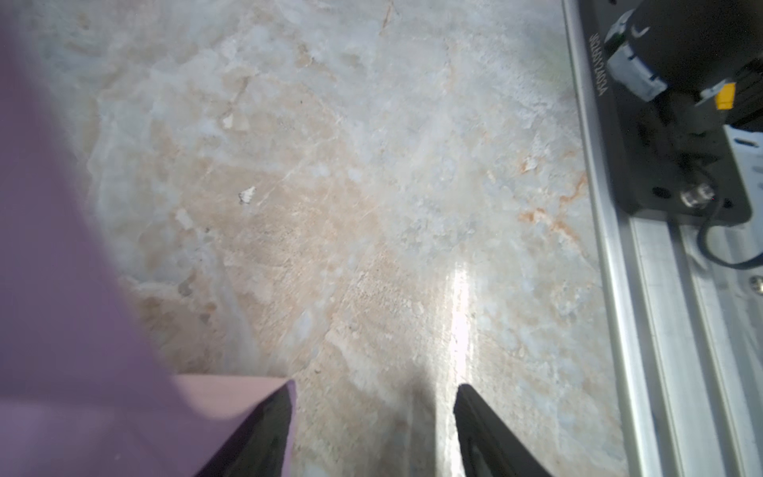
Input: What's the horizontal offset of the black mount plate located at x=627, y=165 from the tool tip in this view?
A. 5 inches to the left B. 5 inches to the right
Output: B
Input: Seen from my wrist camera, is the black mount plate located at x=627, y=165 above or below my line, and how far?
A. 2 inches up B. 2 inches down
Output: A
